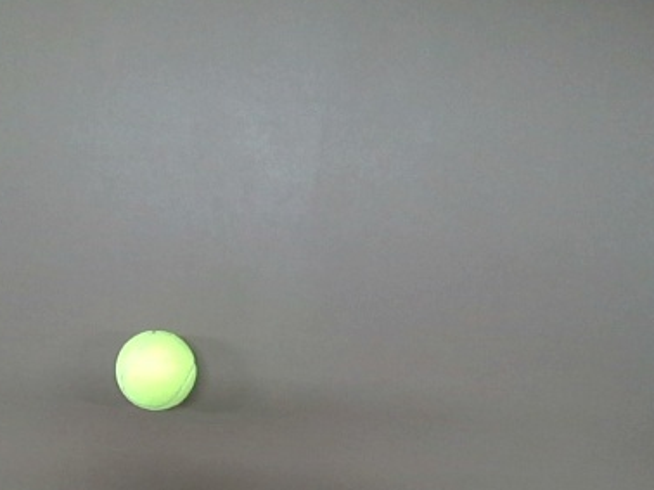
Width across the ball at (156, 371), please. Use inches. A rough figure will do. 3
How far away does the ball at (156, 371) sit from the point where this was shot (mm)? 532
